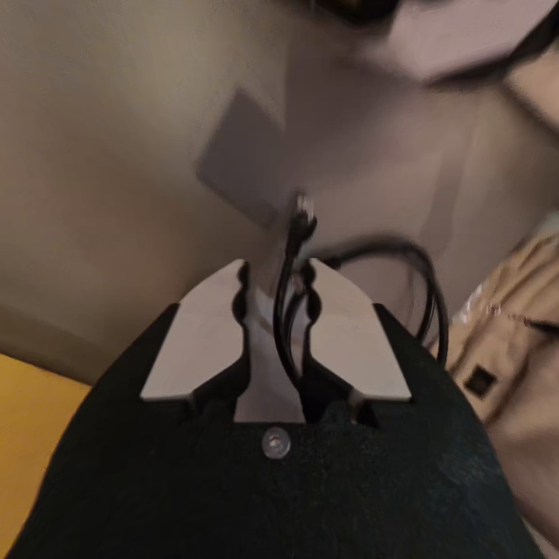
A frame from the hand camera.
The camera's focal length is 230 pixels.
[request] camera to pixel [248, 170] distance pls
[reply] approximately 14.7 cm
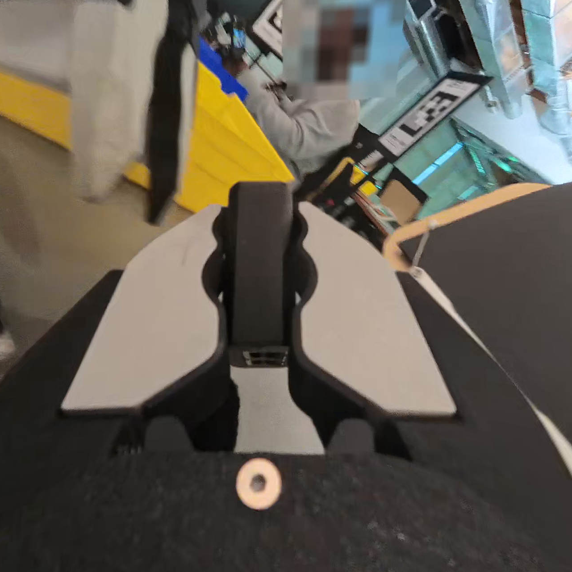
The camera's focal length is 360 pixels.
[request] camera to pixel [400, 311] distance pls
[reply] approximately 8.5 cm
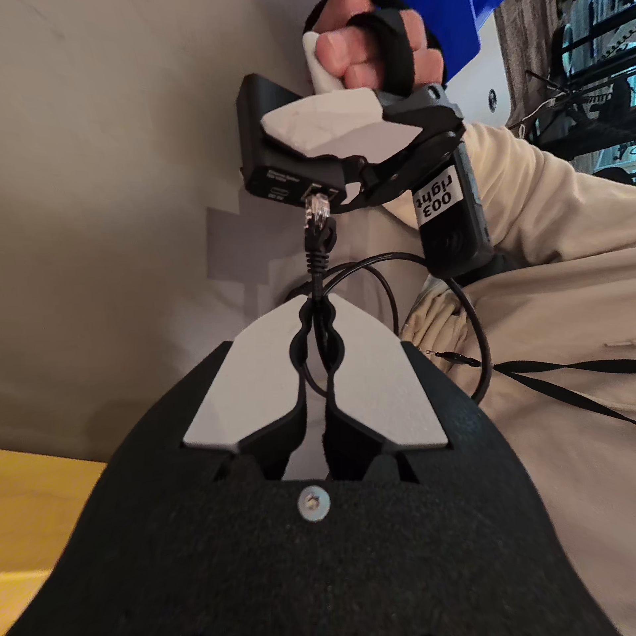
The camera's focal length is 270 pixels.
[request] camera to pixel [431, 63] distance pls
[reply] approximately 13.6 cm
